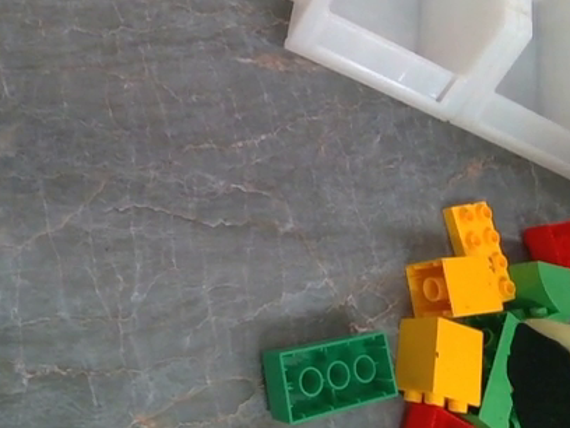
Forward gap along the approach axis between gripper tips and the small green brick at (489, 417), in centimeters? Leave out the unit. 12.8
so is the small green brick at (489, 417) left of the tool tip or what no
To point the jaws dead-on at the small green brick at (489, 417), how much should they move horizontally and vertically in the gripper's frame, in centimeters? right: 13.3, down: 18.0
